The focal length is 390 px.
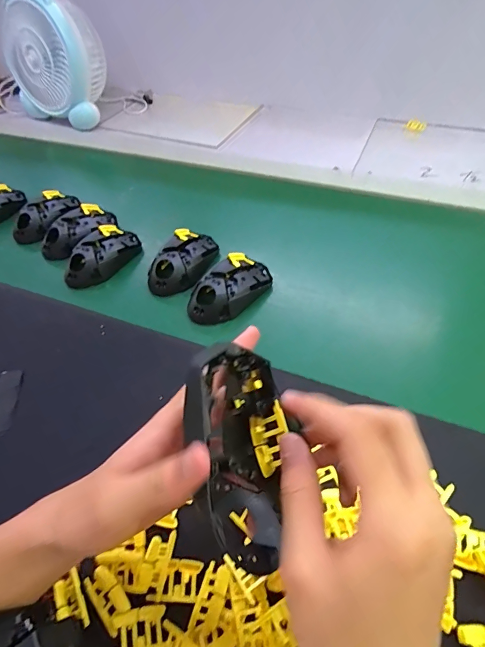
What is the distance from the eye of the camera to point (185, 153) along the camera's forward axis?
0.80 metres

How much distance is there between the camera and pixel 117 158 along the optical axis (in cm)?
75.3

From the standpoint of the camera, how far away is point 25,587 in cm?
24.0

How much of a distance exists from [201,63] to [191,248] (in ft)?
2.46

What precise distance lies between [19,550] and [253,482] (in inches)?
5.60

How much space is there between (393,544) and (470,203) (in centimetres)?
61.4

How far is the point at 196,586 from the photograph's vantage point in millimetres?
289

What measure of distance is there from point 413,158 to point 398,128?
124 mm

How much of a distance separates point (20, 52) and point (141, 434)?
874 millimetres

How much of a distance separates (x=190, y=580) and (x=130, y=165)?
2.224 ft

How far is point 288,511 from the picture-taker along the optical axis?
7.49 inches

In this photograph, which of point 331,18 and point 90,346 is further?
point 331,18

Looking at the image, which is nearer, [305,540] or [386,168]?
[305,540]

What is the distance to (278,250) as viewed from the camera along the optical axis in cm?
68.8

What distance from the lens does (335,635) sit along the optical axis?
6.35 inches

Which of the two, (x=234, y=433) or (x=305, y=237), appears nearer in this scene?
(x=234, y=433)

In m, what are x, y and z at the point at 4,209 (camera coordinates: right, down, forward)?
(-0.385, -0.183, 0.624)

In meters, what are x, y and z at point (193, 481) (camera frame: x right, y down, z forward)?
(-0.023, 0.075, 0.184)

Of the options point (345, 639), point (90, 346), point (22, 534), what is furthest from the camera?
point (90, 346)

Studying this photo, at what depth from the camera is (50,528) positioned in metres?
0.22

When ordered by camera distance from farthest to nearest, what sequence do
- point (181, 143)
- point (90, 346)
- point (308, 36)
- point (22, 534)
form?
point (308, 36) → point (181, 143) → point (90, 346) → point (22, 534)

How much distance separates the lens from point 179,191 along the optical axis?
0.66 metres

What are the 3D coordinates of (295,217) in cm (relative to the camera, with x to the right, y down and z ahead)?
(8.8, -17.6, 64.4)
